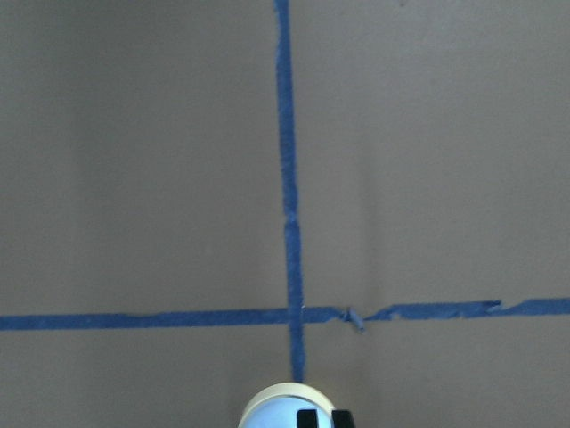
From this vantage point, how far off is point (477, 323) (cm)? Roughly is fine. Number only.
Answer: 25
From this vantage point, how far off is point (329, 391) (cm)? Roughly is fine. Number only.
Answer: 25
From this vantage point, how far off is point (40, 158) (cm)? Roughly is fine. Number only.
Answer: 26
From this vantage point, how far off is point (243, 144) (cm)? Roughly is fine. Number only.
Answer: 26
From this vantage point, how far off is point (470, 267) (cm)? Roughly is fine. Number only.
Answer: 25
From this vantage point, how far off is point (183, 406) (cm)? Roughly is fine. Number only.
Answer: 26
